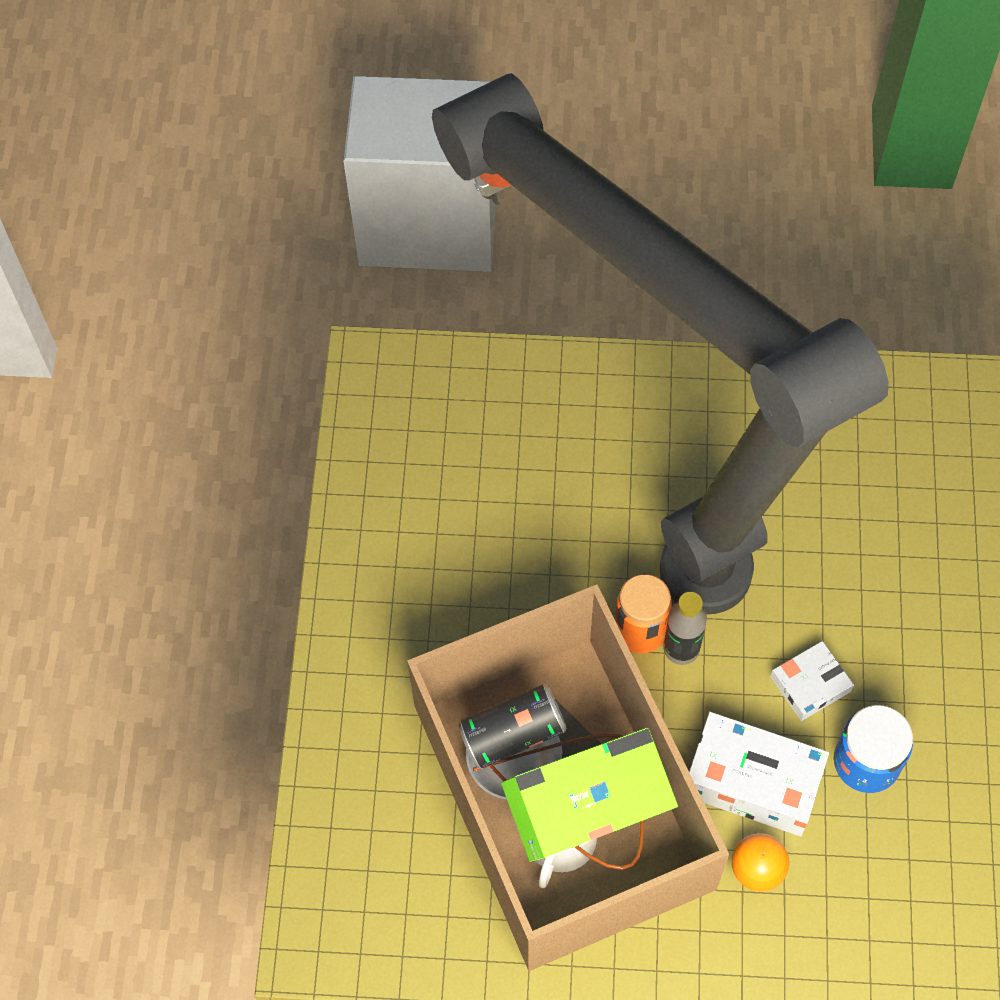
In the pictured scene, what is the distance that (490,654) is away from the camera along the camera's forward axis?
8.090ft

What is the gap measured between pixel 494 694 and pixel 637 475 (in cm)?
38.1

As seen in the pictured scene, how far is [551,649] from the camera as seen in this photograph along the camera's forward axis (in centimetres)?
254.4

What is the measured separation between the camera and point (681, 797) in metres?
2.379

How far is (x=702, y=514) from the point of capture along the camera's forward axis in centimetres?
238.9

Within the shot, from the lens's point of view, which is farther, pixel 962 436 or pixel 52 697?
pixel 52 697

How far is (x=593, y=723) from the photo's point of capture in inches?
99.45

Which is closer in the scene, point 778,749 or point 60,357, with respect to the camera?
point 778,749

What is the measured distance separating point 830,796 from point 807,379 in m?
0.778

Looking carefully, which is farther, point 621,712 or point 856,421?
point 856,421

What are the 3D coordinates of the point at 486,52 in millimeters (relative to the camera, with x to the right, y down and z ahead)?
(-28, -924, 3959)

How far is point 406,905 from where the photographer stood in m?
2.428

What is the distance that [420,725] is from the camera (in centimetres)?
253.1

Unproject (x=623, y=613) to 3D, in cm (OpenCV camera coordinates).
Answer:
(16.0, 14.7, 248.7)

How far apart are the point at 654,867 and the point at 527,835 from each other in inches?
9.14

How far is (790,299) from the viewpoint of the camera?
3691mm

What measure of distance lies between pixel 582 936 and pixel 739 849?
0.228m
